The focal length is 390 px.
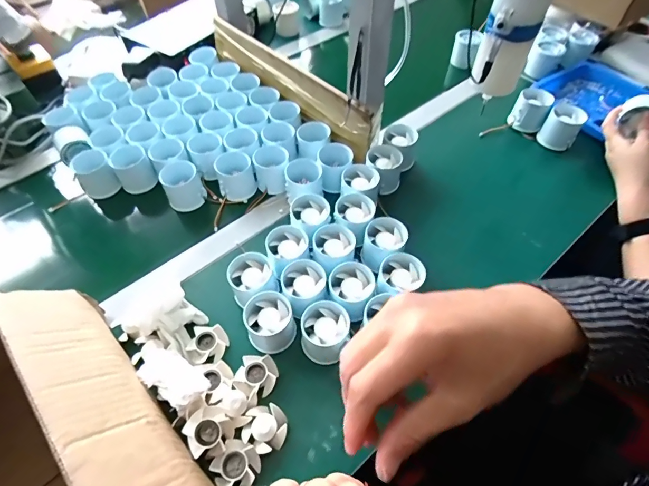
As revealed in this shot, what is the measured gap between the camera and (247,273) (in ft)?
1.512

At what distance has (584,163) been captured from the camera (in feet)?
2.122

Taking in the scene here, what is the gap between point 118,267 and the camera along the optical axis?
1009 mm

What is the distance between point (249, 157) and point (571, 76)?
2.155 feet

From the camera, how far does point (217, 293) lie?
48.4 cm

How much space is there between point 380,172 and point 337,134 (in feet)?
0.338

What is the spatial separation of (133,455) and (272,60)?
0.585 m

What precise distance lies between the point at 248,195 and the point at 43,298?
28.9 cm

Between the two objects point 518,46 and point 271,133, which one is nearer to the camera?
point 518,46

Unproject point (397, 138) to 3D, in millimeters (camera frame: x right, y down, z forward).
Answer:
(113, -162, 606)

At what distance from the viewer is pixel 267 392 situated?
0.411 meters

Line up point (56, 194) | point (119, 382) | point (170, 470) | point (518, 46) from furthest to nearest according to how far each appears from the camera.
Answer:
point (56, 194) → point (518, 46) → point (119, 382) → point (170, 470)

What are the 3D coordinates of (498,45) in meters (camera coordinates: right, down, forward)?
(0.186, -0.212, 0.416)

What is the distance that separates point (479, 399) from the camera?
22.3 cm

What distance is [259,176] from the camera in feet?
1.925

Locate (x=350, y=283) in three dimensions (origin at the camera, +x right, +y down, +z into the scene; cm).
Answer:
(3.0, 4.7, 45.1)

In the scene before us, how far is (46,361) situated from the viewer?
0.332 m

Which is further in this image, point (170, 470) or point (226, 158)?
point (226, 158)

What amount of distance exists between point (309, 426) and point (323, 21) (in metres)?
0.906

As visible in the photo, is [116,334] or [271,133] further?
[271,133]

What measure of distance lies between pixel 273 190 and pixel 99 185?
0.878 feet

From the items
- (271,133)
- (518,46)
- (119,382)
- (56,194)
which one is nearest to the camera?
(119,382)

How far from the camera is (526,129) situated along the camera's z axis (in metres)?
0.666
